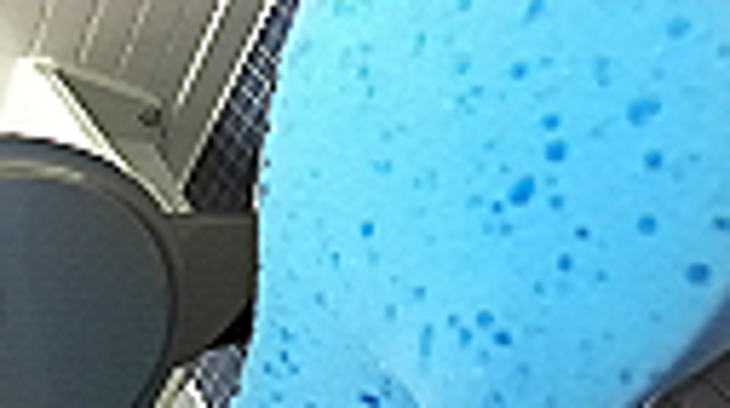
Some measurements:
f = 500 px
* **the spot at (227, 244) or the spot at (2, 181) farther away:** spot at (227, 244)
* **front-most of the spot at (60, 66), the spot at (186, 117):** spot at (60, 66)
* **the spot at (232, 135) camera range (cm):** 121.1
